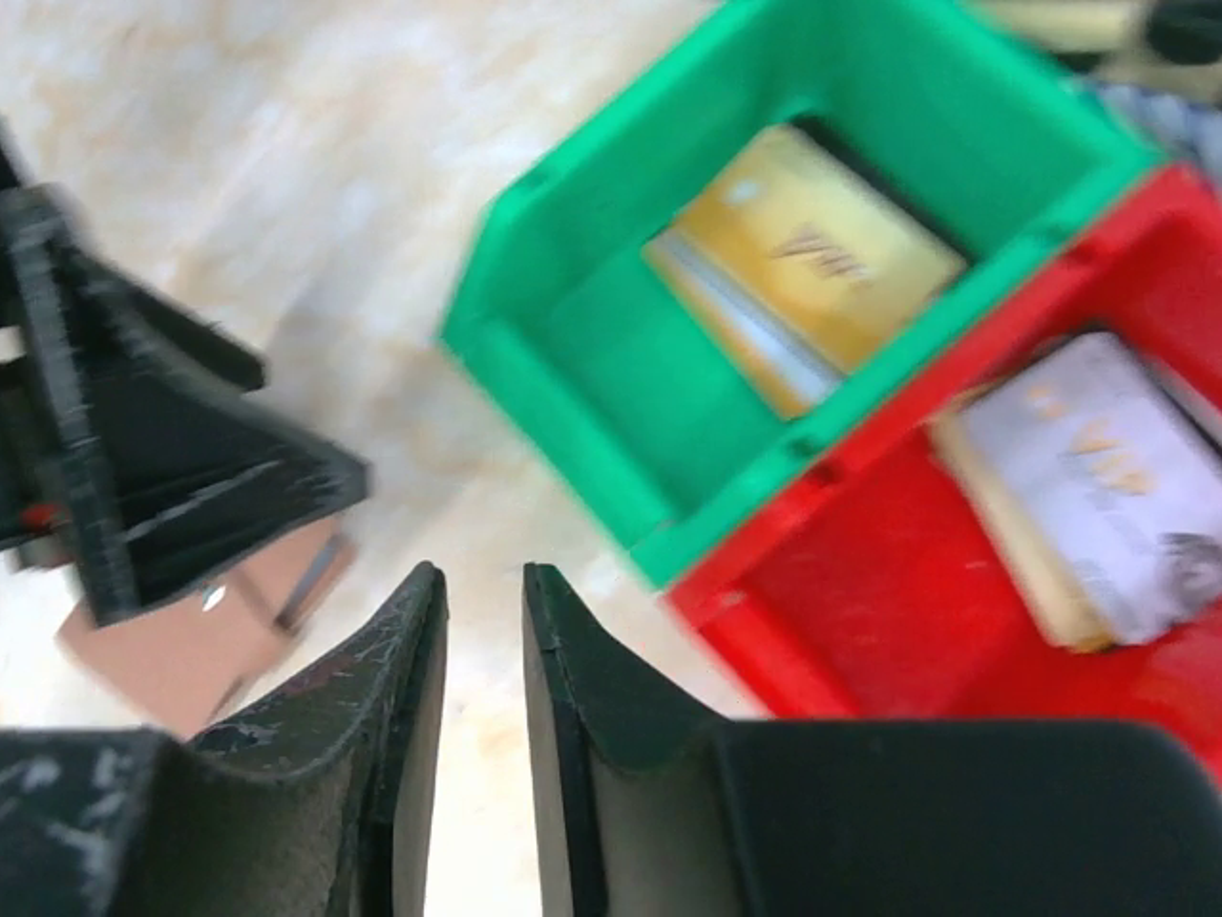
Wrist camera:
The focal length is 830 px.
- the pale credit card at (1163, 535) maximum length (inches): 3.4
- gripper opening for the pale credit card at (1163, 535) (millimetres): 56
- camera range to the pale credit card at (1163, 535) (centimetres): 25.1
